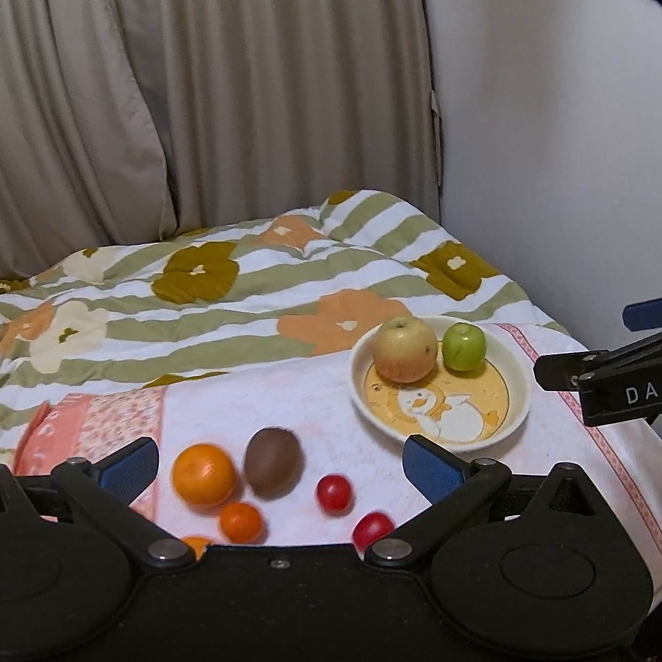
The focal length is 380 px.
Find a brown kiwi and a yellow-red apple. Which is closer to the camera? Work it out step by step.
Brown kiwi: at (274, 462), depth: about 31.8 cm
Yellow-red apple: at (406, 349), depth: about 36.8 cm
Comparison: 31.8 < 36.8
Closer: brown kiwi
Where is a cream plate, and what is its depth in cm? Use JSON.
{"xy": [522, 403], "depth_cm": 32.3}
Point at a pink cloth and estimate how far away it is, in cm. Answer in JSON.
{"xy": [236, 403], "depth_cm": 42.0}
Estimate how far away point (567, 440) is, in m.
0.306
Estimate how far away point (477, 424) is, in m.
0.341
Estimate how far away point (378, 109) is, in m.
1.173
